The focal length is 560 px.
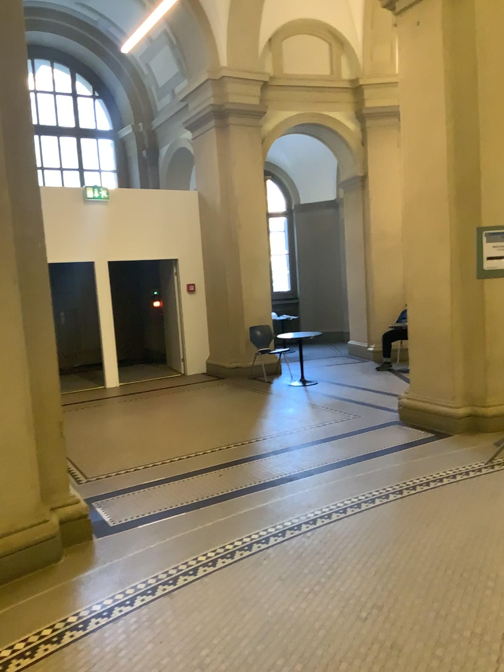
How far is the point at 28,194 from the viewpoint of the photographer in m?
3.30

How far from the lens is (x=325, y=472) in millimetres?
4344

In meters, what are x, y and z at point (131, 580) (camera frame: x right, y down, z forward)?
(-0.63, 1.32, 2.93)

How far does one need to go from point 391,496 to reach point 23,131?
3.31 metres

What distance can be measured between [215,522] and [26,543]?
3.70 feet

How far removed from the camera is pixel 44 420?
10.9 feet

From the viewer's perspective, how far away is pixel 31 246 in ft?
10.8

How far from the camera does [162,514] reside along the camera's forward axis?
3.70 meters

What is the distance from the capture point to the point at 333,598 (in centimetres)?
264

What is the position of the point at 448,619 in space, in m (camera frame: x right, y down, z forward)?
(0.87, 1.27, 2.44)

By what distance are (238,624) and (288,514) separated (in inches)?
46.1

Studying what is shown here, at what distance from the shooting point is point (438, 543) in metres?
3.11

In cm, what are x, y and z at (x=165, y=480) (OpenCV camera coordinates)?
(-67, 119, 436)

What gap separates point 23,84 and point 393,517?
3473 millimetres

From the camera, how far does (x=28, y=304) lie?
10.5 ft

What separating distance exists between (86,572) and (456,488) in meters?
2.48

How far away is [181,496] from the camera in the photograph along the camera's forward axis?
403cm
